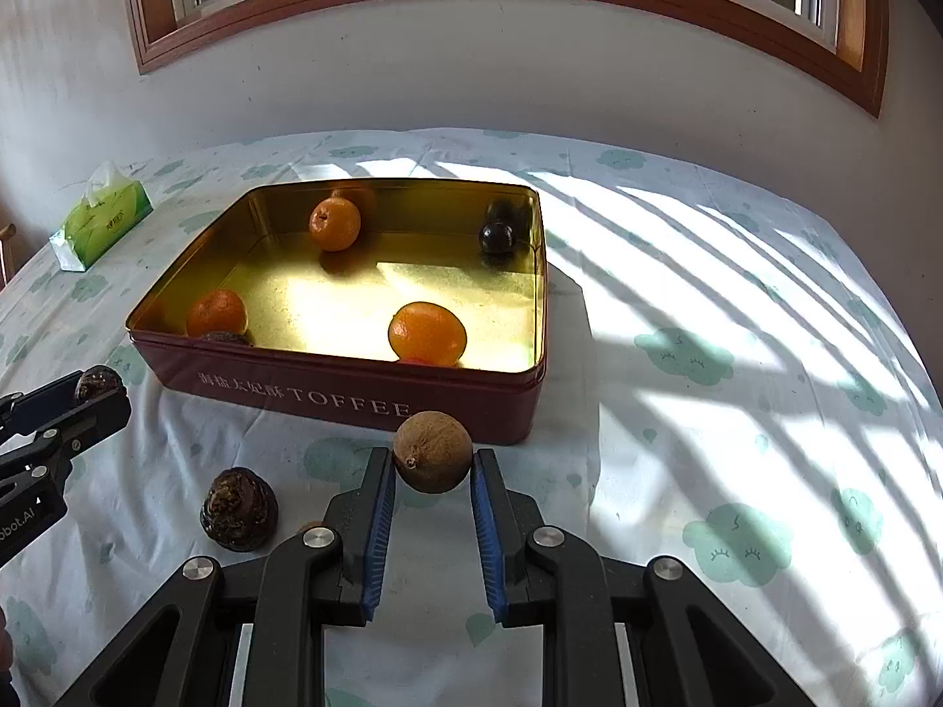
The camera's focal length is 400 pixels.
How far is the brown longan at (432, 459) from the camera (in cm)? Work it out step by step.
Physical size: about 2.4 cm
Endpoints: (432, 411), (432, 493)
Apparent size = 493 - 411 = 82 px
Depth = focal length * physical size / apparent size = 400 * 2.4 / 82 = 11.7 cm
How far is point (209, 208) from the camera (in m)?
0.398
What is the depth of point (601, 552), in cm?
14.5
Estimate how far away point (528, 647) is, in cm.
12.2
